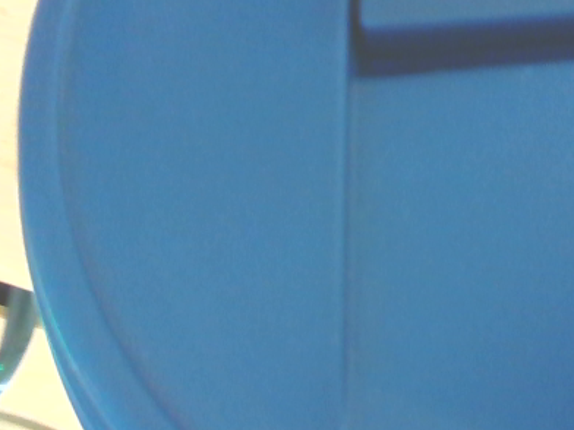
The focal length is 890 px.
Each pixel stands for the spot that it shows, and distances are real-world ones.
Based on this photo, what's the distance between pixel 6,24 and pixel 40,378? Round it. 29 cm.
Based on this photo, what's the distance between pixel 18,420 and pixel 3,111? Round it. 30 cm.
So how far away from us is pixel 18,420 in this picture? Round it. 58 cm.
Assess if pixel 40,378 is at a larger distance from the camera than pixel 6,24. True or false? True.
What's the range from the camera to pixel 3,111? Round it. 34 cm.
